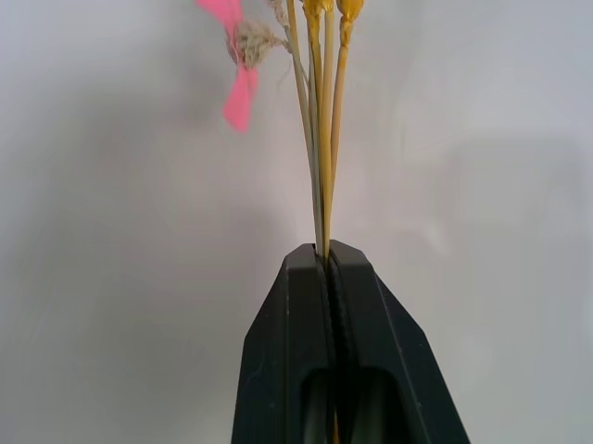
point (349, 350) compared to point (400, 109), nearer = Point (349, 350).
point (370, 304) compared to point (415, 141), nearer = Point (370, 304).
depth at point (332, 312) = 3 in.
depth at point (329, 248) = 3 in.
